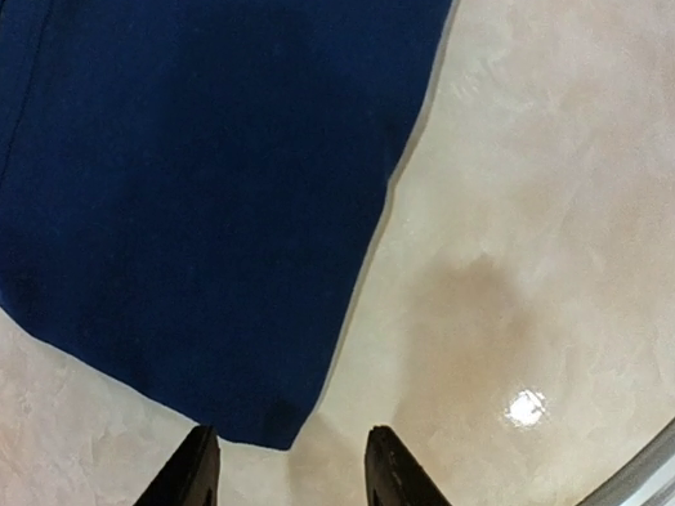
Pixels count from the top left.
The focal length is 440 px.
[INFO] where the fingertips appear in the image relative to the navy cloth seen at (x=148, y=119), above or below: below
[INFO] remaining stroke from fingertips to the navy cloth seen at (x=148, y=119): 9 cm
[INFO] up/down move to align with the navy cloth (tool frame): 6 cm up
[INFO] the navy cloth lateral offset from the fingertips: 5 cm left
